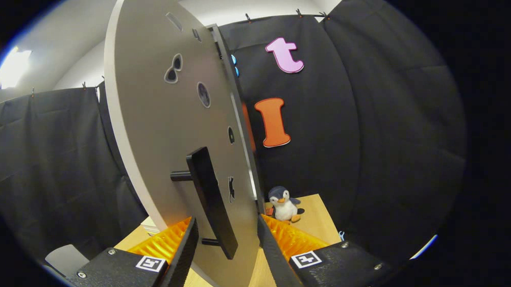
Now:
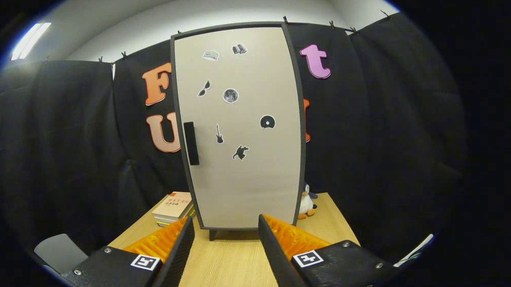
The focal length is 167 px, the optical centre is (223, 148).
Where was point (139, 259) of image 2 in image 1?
on the gripper
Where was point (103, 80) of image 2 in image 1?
[89, 104]
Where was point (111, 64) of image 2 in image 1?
[95, 88]
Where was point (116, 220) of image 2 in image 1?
[119, 234]
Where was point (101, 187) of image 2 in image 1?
[100, 204]
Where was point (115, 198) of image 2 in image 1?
[114, 213]
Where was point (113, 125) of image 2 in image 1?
[104, 145]
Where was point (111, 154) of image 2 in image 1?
[106, 172]
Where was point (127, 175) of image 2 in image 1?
[123, 191]
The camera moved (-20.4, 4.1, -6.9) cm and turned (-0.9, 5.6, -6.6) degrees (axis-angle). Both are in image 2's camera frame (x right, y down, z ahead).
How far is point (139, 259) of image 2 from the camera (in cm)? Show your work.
Same point in image 1: it moves with the camera, so can't triangulate
Depth ≈ 6.3 cm
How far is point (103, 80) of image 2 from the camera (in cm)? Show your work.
Same point in image 1: (89, 104)
Lens distortion: too large to triangulate
Depth ≈ 96.8 cm
